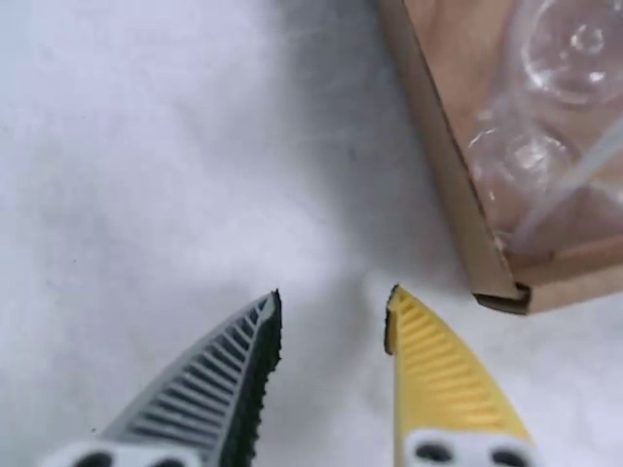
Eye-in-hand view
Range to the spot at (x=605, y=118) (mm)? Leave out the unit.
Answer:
152
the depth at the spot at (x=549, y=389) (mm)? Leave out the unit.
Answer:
143
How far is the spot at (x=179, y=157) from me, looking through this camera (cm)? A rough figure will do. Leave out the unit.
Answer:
17
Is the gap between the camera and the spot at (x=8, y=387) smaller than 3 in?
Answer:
No.
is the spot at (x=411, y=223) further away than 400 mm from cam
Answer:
No.
